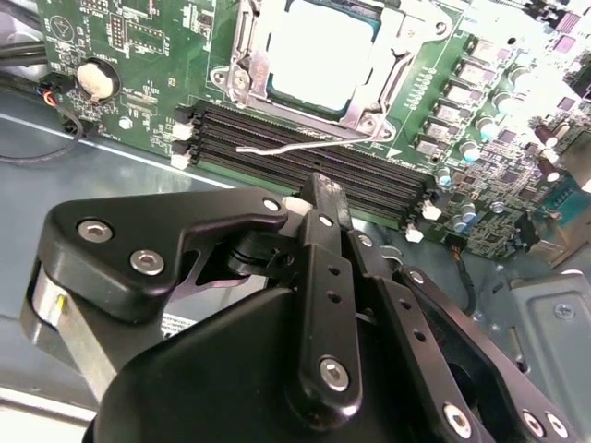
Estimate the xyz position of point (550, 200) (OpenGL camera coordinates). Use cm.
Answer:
(14.9, 1.0, -21.1)

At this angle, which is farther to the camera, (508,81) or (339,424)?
(508,81)

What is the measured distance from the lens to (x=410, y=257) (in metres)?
0.234

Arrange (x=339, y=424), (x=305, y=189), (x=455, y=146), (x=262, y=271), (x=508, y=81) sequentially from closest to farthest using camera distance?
(x=339, y=424), (x=262, y=271), (x=305, y=189), (x=508, y=81), (x=455, y=146)

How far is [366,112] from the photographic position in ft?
0.623

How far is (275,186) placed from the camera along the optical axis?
236 millimetres

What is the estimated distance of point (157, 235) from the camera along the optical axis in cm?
8.1

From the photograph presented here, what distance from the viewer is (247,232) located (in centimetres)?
10.8

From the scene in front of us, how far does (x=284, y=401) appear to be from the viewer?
0.210 feet

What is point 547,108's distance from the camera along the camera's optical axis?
179mm

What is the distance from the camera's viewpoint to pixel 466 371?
0.321ft

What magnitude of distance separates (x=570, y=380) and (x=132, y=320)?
180 mm

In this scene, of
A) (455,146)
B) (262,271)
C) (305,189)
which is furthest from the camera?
(455,146)

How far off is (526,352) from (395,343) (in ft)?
0.437

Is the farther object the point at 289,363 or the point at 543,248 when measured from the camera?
the point at 543,248

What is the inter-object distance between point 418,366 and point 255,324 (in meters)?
0.035

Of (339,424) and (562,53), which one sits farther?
(562,53)

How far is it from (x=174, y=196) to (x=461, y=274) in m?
0.193

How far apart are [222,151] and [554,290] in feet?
0.645

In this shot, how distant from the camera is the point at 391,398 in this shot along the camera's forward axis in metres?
0.074

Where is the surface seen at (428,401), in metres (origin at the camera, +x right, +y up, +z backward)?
(0.025, -0.034, -0.068)

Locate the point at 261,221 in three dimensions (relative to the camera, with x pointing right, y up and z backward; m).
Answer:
(-0.010, -0.001, -0.108)

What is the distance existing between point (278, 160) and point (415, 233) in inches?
3.72
